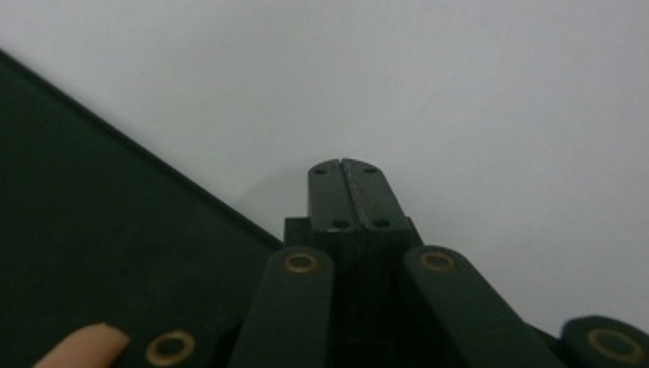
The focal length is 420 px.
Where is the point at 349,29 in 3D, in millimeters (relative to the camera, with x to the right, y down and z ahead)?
(8, -48, 129)

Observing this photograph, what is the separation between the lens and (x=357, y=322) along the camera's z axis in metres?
0.08

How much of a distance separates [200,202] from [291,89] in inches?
1.67

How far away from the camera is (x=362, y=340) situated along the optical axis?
3.19 inches

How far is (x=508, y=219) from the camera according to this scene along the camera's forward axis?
0.11m

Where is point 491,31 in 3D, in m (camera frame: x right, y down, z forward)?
(0.052, -0.047, 0.129)

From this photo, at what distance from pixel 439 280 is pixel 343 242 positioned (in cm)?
1.8

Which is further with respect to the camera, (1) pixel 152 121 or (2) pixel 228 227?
(1) pixel 152 121

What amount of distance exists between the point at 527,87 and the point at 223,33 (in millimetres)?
94

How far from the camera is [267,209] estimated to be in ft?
0.35

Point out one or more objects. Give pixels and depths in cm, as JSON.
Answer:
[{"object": "case", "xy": [46, 225], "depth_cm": 11.2}]

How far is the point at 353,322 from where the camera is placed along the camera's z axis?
0.263 feet

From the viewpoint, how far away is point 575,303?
10.7 centimetres

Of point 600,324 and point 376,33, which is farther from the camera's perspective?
point 376,33

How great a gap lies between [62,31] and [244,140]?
0.237 feet

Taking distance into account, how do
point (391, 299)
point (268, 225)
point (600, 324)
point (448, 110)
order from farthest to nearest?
point (448, 110) > point (268, 225) > point (391, 299) > point (600, 324)

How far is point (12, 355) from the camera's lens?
0.09m

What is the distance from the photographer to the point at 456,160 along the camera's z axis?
117mm
